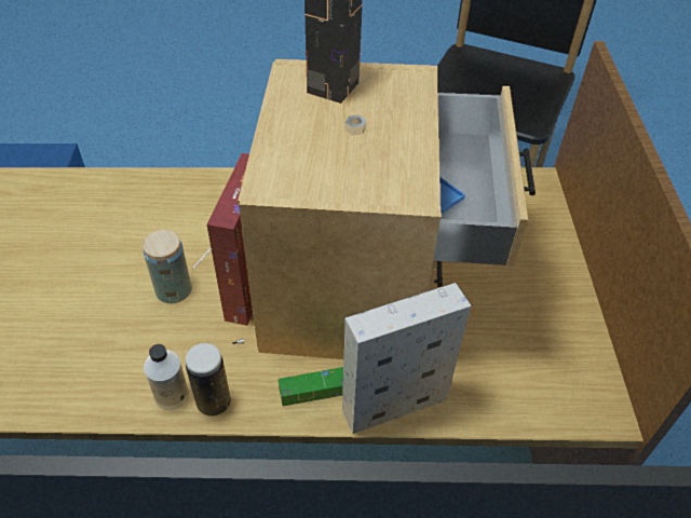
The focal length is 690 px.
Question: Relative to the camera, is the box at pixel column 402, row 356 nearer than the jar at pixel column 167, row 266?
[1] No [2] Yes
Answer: [2] Yes

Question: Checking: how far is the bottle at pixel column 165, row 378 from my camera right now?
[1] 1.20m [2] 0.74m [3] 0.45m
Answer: [1] 1.20m

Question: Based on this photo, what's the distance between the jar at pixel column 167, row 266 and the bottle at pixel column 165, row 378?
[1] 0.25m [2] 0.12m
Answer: [1] 0.25m

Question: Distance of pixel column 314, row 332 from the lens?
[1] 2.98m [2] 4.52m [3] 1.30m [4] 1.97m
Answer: [3] 1.30m

